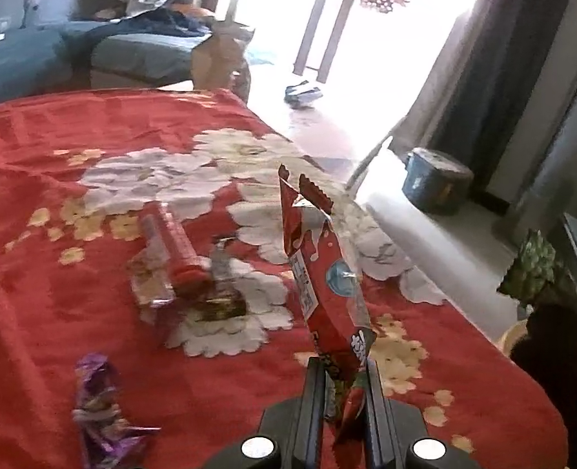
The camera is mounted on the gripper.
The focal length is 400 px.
**Question:** Could you estimate how far the blue tub at (436, 173) is from the camera?
Options: 797.2 cm | 374.9 cm | 176.3 cm | 1694.9 cm
**Answer:** 176.3 cm

**Question:** Pixel (346, 397) vs the red snack wrapper at (323, 273), which is nearer the lens?
Options: the red snack wrapper at (323, 273) | pixel (346, 397)
**Answer:** pixel (346, 397)

**Question:** Distance from camera to the purple wrapper at (101, 425): does it exceed 10 cm?
Options: No | Yes
**Answer:** Yes

**Question:** closest to cam between pixel (346, 439) and pixel (375, 12)?
Options: pixel (375, 12) | pixel (346, 439)
**Answer:** pixel (346, 439)

